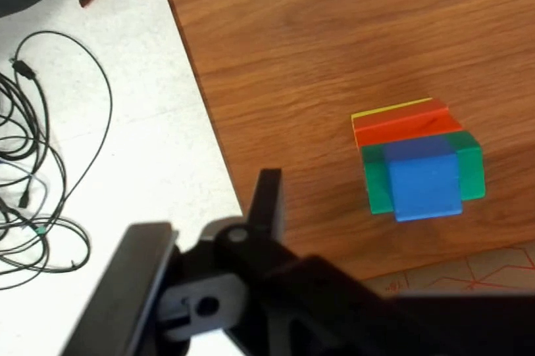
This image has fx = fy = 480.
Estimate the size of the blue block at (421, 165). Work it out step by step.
Actual size ≈ 4.4 cm
Opposite edges: (417, 138), (430, 216)
Size in pixels = √((430 − 417)² + (216 − 138)²) = 79 px
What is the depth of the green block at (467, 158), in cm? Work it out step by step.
Actual size ≈ 3.7 cm
Opposite edges: (460, 131), (478, 198)
Size in pixels = √((478 − 460)² + (198 − 131)²) = 69 px
Distance from the camera = focal length × actual size / size in pixels = 480 × 3.7 / 69 = 25.7 cm
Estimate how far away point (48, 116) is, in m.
1.140
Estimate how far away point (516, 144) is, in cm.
36.4
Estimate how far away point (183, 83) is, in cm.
111.9
